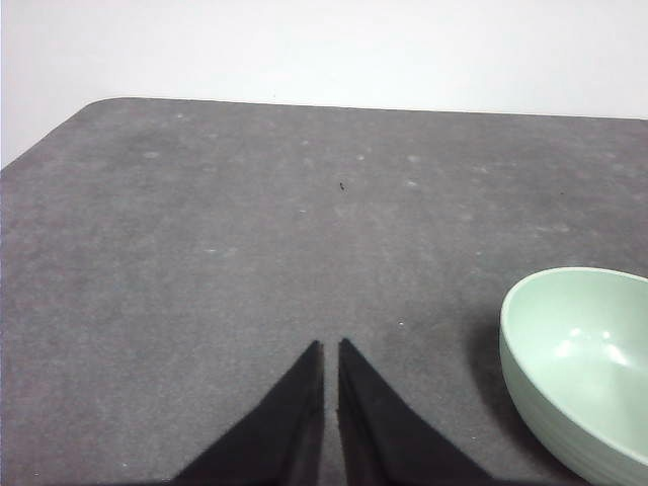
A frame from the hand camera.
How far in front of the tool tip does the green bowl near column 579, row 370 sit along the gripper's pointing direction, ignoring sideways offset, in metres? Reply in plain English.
I'd say 0.125m.
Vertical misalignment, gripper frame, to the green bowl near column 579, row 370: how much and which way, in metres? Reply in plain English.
0.095m down.
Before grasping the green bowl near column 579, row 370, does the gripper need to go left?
no
